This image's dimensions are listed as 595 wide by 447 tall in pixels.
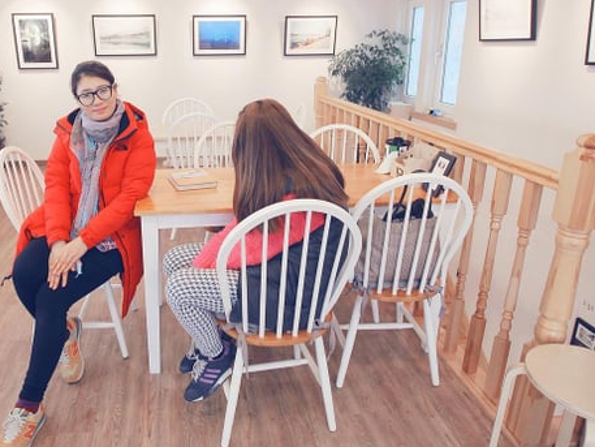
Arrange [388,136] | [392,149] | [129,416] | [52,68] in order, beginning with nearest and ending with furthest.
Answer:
[129,416], [392,149], [388,136], [52,68]

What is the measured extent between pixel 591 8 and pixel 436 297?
2.38m

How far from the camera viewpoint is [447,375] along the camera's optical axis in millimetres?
2281

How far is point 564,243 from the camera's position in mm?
1682

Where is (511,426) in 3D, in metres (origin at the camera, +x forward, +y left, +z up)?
(1.96, -0.78, -0.75)

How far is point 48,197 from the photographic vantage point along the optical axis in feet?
6.02

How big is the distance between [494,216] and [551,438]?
83cm

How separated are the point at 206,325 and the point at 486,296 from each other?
1.21 metres

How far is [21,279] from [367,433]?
150cm

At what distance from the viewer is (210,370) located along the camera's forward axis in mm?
1869

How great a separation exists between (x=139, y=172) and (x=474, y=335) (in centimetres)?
163

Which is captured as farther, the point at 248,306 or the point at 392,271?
the point at 392,271

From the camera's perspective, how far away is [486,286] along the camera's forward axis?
6.89 ft

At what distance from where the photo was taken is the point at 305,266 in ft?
5.14

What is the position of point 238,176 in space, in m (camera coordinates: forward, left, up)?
(1.59, 0.22, 0.17)

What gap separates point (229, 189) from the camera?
2118mm

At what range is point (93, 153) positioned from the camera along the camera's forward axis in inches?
72.2

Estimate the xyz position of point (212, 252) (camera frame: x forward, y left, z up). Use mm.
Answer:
(1689, 327, -104)

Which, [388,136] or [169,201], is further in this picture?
[388,136]

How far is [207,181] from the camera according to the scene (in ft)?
7.11

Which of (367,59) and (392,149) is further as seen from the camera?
(367,59)

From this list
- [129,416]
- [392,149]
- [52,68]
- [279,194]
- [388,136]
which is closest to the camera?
[279,194]

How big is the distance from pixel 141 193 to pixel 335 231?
0.88m
